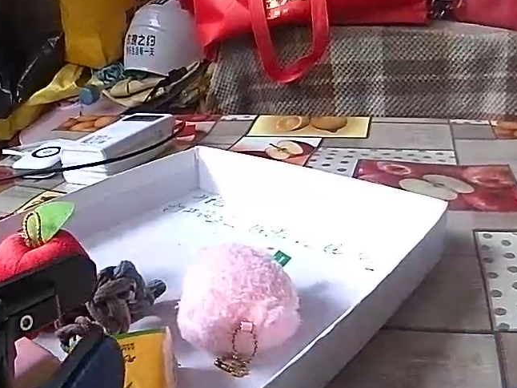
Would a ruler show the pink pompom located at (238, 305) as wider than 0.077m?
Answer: No
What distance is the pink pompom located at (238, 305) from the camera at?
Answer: 8.9in
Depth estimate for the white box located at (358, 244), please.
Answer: 13.8in
